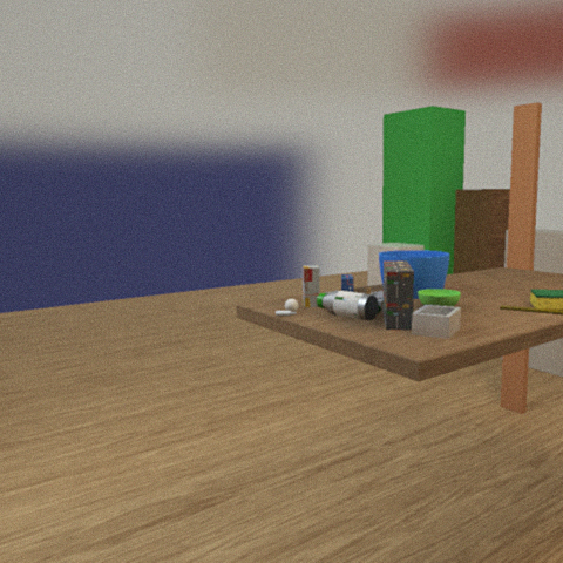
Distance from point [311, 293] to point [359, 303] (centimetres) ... 15.9
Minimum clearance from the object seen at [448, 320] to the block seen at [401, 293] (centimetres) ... 0.7
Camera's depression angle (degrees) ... 9
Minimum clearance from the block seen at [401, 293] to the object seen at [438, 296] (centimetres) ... 4.5
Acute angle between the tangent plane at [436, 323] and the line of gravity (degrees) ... 0
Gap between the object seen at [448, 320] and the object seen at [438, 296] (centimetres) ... 12.1
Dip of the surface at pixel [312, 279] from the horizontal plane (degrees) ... 90
